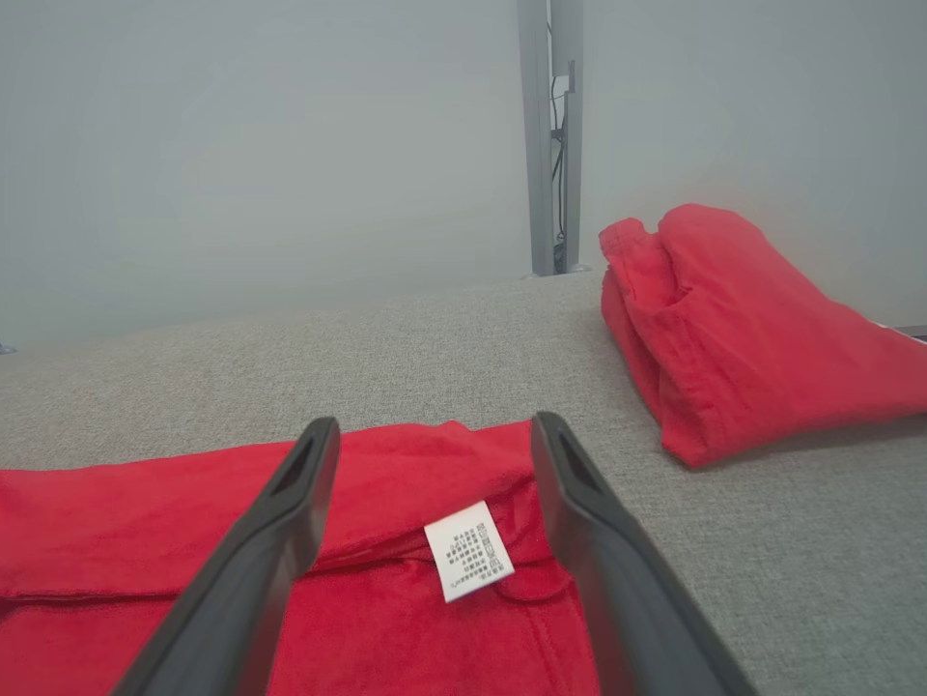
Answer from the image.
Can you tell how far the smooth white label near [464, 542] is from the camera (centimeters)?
Around 17.0 centimetres.
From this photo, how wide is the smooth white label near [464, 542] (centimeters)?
Around 2.4 centimetres.
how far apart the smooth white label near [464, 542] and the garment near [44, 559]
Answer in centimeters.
Around 18.5 centimetres.
